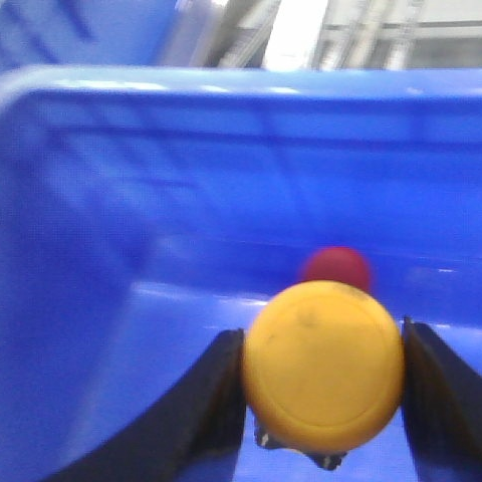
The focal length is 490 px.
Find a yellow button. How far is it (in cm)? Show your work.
Pixel: (323, 365)
Endpoints: (323, 281), (323, 453)
Size in the image = 453 - 281 = 172 px
Physical size ≈ 3.8 cm
Depth = focal length · physical size / size in the image = 490 · 3.8 / 172 = 10.8 cm
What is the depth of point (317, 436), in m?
0.10
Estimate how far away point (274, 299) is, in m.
0.12
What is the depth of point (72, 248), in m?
0.30
